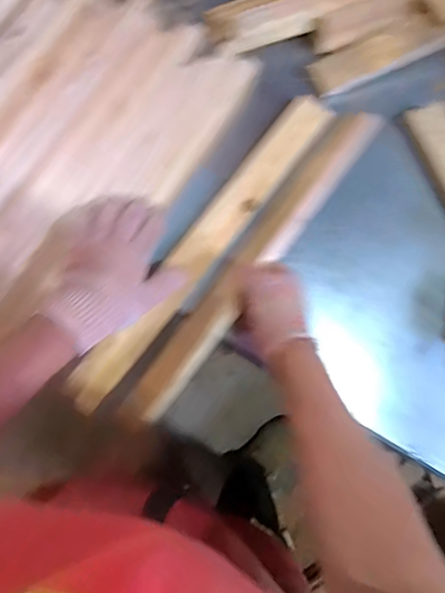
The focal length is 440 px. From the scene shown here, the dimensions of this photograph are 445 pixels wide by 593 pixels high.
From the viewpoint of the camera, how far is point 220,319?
0.533 meters

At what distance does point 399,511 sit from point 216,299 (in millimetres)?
289

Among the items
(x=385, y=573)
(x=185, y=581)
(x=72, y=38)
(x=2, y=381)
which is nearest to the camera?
(x=185, y=581)

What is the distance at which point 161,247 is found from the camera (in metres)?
0.558

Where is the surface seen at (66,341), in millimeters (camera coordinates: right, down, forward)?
(-147, 40, 427)

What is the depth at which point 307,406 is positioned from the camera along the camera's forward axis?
1.367ft

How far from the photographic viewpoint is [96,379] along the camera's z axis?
0.553m

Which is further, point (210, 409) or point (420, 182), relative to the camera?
point (210, 409)

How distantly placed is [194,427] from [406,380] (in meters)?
0.776

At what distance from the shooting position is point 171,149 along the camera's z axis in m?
0.544

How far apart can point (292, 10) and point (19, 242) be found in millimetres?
493

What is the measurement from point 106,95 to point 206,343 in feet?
1.141

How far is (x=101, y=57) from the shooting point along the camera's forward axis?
556 millimetres

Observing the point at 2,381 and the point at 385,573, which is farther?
the point at 2,381

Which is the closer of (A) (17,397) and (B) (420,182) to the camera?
(A) (17,397)

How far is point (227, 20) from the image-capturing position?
1.905 ft

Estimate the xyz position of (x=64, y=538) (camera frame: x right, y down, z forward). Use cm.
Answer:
(-8.5, 12.9, 26.1)

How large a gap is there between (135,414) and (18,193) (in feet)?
0.993

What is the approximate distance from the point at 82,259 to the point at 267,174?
26.6cm

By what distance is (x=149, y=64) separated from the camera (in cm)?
56.1

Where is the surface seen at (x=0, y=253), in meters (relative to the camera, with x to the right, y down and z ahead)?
(-0.268, -0.054, 0.534)

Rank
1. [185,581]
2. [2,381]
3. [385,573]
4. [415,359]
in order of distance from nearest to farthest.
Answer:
1. [185,581]
2. [385,573]
3. [2,381]
4. [415,359]

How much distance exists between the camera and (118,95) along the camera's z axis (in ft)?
1.824
